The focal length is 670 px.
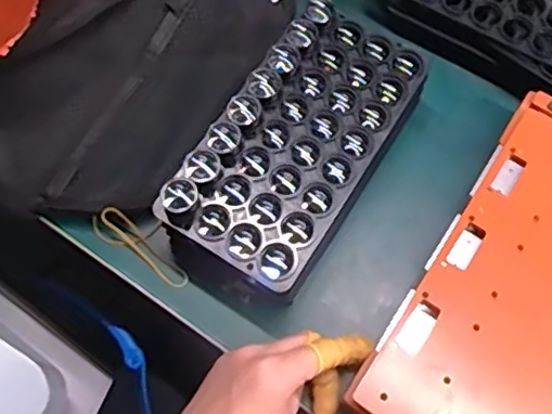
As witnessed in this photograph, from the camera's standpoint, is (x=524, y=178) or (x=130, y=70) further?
(x=130, y=70)

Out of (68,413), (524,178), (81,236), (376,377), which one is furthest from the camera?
(68,413)

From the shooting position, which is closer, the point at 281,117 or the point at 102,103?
the point at 281,117

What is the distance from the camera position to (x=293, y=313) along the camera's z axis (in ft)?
1.475

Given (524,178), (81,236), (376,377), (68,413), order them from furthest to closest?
(68,413), (81,236), (524,178), (376,377)

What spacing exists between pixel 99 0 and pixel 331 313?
29.2 centimetres

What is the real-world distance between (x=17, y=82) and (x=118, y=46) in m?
0.078

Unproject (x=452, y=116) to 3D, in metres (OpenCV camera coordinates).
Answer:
(0.135, -0.070, 0.500)

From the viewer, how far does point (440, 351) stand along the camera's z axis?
1.280 feet

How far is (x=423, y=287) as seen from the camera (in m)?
0.406

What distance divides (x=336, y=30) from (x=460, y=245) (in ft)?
0.564

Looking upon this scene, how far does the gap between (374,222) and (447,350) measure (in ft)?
0.380

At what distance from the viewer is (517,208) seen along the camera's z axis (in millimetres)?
425

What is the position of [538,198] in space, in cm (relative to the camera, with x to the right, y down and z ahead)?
(17.0, -0.6, 42.8)

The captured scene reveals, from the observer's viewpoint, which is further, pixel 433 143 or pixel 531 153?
pixel 433 143

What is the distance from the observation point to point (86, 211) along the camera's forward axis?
475 millimetres

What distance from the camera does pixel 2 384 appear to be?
54.3 centimetres

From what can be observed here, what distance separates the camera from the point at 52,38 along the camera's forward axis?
0.493 metres

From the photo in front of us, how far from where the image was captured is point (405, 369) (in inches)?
15.23

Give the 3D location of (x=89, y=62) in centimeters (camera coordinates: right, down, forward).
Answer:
(-14.1, -11.1, 50.2)

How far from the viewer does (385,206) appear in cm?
48.0

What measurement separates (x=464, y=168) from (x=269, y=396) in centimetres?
22.5

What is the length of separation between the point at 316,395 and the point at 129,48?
0.288 meters
